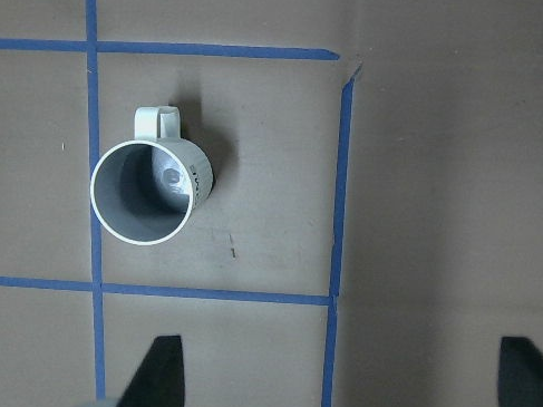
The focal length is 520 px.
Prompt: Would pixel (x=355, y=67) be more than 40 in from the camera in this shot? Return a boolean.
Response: false

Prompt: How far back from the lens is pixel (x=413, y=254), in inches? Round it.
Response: around 19 in

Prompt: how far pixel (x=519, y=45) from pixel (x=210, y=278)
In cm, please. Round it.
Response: around 36 cm

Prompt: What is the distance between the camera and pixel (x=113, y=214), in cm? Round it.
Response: around 43 cm

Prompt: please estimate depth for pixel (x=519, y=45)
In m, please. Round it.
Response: around 0.45 m

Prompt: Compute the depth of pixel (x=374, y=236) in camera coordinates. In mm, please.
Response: around 493 mm

